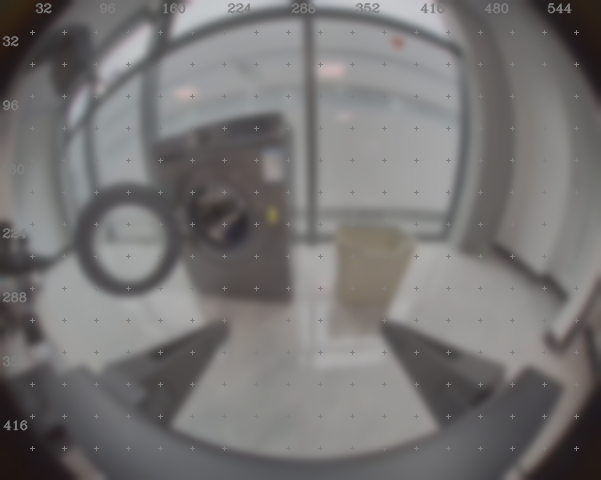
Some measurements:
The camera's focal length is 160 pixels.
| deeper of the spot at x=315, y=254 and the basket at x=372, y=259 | the spot at x=315, y=254 |
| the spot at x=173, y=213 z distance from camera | 57.1 cm |
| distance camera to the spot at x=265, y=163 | 51.0 cm |
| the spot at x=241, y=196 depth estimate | 57.2 cm |
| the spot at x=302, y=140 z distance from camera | 111.6 cm |
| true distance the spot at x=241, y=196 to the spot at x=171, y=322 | 74.8 cm |
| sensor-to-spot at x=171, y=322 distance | 64.5 cm |
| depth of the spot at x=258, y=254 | 67.6 cm |
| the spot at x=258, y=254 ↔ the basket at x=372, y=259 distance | 48.8 cm |
